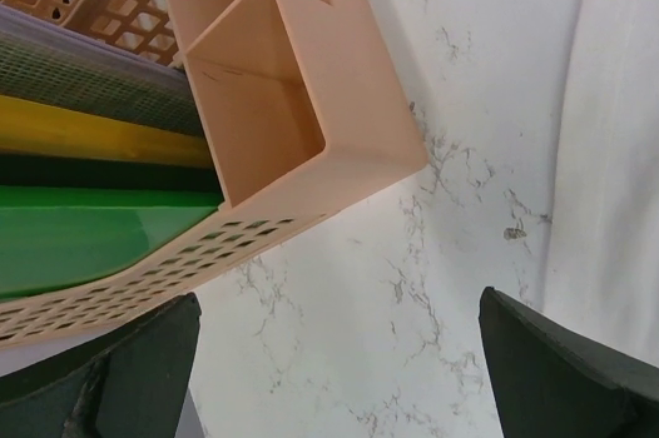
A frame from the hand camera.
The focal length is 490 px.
[request] Which direction of camera yaw, left or right, would take the cloth near (643, 244) farther from the middle of the image?
(A) left (B) right
[reply] A
[request] To drag the cloth near (643, 244) toward the middle of the image, which side of it do you hold, right or left?
(A) right (B) left
[reply] B
